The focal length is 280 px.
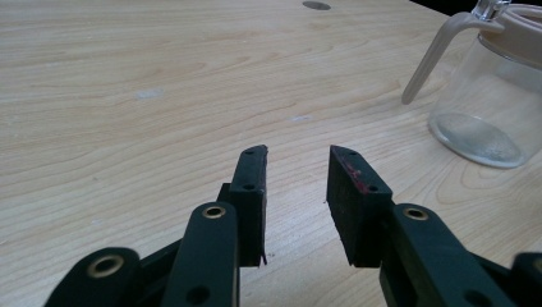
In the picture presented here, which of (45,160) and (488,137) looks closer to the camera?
(45,160)

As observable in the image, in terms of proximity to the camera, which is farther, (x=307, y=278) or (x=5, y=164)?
(x=5, y=164)

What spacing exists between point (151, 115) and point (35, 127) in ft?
0.242

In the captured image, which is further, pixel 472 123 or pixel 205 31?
pixel 205 31

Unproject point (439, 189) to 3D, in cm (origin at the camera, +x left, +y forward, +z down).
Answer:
(-11.3, 18.6, 2.4)

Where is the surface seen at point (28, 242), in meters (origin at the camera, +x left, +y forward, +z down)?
(0.116, 0.131, 0.042)

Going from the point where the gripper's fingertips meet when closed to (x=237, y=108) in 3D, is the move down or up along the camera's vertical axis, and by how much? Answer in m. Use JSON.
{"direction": "up", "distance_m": 0.045}

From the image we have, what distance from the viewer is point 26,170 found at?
6.31 inches

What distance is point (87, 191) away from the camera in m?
0.155

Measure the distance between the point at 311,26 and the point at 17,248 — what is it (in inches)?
15.35

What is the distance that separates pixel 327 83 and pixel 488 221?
17.3 centimetres

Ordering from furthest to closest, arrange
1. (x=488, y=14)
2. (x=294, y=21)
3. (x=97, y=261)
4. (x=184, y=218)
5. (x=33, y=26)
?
1. (x=294, y=21)
2. (x=33, y=26)
3. (x=488, y=14)
4. (x=184, y=218)
5. (x=97, y=261)

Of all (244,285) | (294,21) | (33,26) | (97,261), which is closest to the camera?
(97,261)

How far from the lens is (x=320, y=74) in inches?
11.36

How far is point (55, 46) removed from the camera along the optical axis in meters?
0.269

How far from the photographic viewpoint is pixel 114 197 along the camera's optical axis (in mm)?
154

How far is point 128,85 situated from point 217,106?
0.267 feet

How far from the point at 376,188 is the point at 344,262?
8.1 centimetres

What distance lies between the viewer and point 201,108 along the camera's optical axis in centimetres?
22.4

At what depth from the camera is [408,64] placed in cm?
33.5

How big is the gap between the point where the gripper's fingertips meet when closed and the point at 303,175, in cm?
7.0

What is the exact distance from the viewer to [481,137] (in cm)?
20.1

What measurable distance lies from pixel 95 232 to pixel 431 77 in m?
0.349

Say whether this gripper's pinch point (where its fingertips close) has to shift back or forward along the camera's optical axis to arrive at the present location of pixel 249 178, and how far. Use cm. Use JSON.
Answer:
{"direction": "back", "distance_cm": 3.3}

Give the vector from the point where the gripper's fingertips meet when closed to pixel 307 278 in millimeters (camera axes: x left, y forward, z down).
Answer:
(-8, 20, 53)

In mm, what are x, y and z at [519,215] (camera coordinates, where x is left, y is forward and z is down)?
(-161, 178, 40)

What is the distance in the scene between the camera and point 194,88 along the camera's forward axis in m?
0.242
